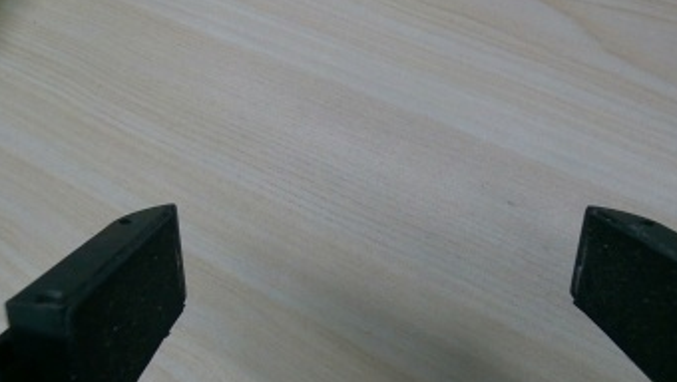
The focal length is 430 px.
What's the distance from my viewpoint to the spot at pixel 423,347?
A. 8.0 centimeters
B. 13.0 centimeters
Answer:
B
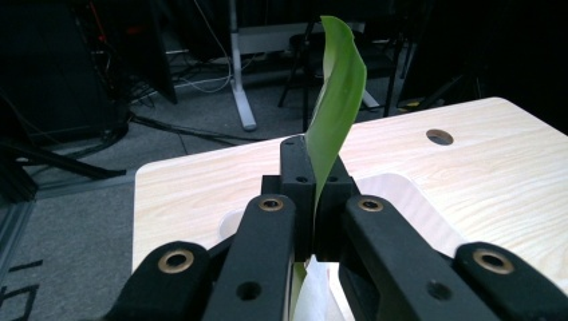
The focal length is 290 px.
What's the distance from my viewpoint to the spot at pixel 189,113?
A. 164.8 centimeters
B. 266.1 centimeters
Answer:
A
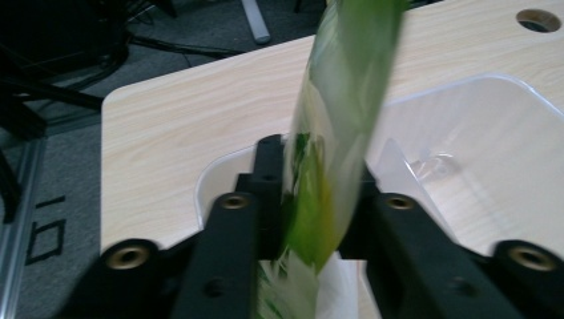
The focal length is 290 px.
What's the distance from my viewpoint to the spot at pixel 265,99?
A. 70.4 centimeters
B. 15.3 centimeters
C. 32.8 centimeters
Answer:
C
